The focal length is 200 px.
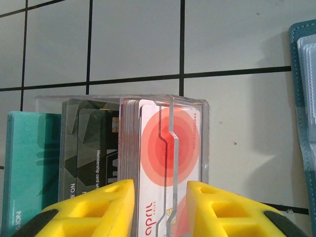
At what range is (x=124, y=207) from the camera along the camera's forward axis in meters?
0.071

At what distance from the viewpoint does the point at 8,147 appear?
11.7 cm

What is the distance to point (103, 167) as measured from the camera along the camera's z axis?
127mm

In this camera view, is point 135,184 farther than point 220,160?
No

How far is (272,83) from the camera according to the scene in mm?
143

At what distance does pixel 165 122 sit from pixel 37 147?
8.4cm

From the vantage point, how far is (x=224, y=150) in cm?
15.2

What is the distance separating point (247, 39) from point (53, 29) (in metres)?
0.208

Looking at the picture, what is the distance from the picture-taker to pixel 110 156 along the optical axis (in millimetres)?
129

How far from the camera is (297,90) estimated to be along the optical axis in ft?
0.443

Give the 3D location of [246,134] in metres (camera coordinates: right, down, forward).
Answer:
(0.068, 0.012, 0.148)

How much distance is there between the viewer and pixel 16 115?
0.121m

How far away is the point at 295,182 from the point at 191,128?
0.083 meters

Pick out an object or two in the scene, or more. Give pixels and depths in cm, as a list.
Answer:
- whitish-pink card (148, 148): 11.6 cm

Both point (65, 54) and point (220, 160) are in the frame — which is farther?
point (65, 54)

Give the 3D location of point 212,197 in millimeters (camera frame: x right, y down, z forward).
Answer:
(21, 29, 72)

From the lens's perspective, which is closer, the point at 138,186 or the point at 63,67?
the point at 138,186

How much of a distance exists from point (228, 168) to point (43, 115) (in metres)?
0.139
